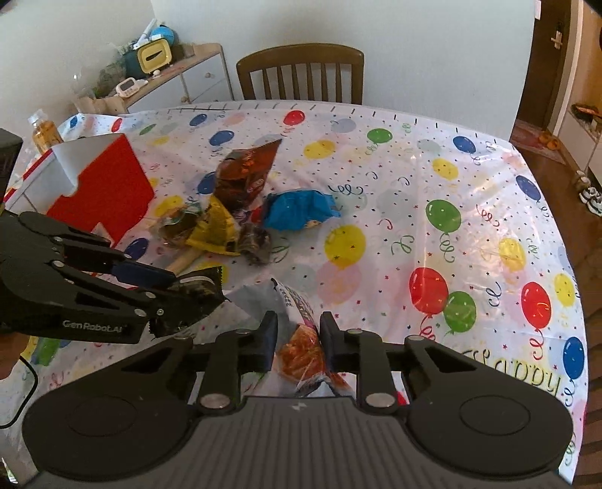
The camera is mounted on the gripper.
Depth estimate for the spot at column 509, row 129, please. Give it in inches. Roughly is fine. 33 in.
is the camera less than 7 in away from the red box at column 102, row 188 Nope.
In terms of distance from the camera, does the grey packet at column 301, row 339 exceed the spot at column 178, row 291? Nope.
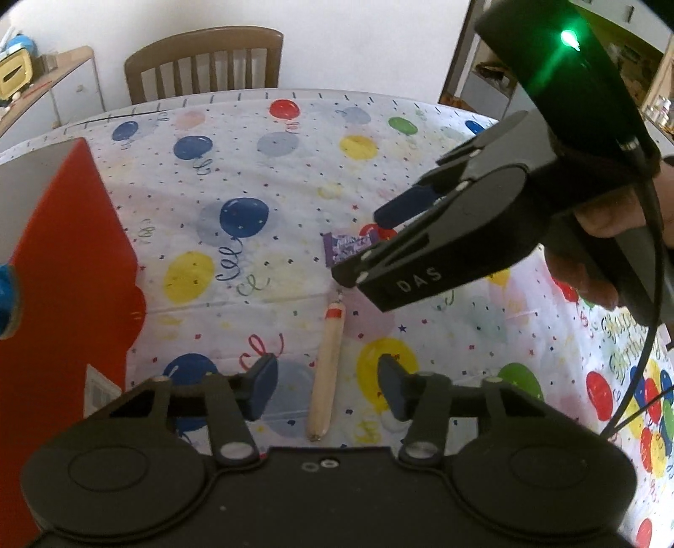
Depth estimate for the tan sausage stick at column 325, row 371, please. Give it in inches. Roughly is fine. 6 in.
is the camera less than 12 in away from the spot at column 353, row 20 Nope.
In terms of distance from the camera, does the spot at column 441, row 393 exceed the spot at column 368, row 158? Nope.
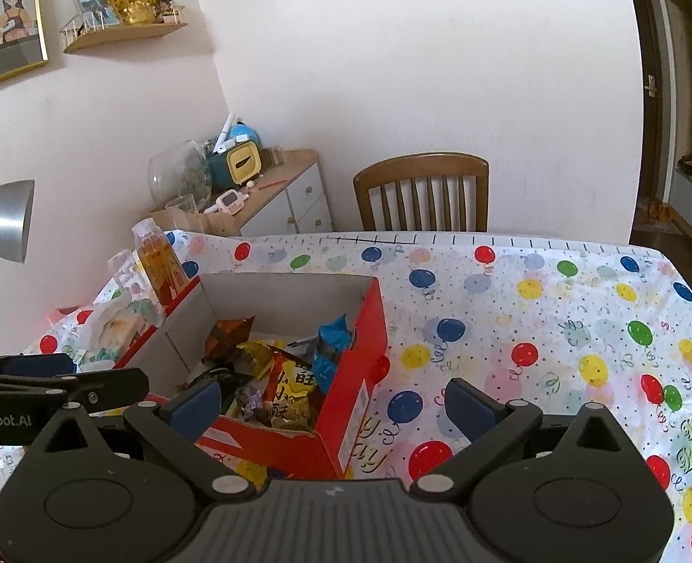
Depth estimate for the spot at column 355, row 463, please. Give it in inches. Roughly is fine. 12 in.
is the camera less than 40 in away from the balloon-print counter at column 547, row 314 Yep.
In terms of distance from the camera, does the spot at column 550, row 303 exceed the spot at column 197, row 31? Nope.
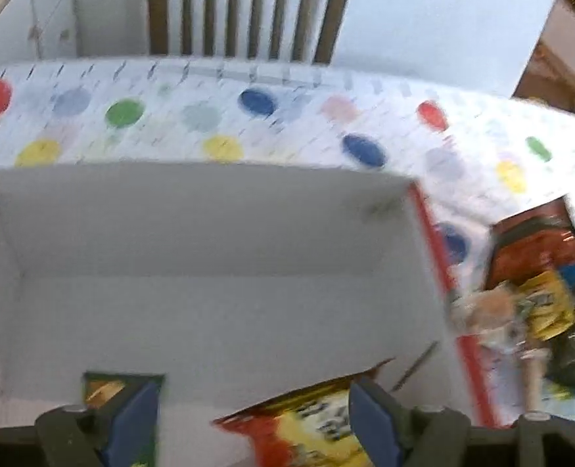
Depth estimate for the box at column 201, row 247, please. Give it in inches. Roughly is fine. 13 in.
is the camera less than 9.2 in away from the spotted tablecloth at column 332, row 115 Nope.
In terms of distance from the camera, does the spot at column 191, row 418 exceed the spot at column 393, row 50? Nope.
